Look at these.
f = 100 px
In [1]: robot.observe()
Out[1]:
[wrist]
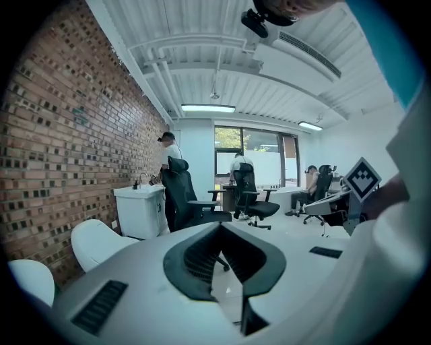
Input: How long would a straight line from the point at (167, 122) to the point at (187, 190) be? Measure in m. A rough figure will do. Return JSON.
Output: {"value_m": 2.4}
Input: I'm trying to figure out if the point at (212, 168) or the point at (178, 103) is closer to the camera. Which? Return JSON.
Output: {"value": "point at (178, 103)"}
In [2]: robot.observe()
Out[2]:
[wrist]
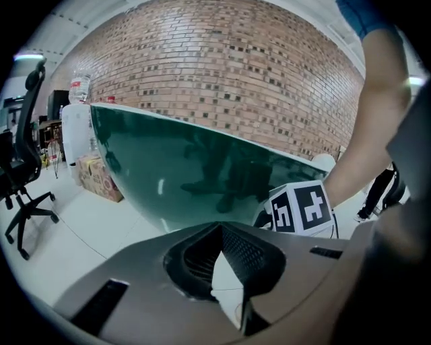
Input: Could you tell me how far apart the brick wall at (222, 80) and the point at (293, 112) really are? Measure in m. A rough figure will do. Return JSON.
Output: {"value_m": 0.7}
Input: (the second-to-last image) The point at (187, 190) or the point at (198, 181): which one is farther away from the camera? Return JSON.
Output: {"value": "point at (198, 181)"}
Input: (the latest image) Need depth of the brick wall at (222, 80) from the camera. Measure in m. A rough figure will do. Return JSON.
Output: {"value_m": 0.7}
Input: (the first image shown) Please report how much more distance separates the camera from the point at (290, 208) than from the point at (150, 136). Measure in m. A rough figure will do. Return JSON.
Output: {"value_m": 0.4}
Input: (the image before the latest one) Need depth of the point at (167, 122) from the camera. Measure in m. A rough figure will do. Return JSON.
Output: {"value_m": 2.6}
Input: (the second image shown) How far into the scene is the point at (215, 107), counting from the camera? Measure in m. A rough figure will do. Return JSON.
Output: {"value_m": 0.8}
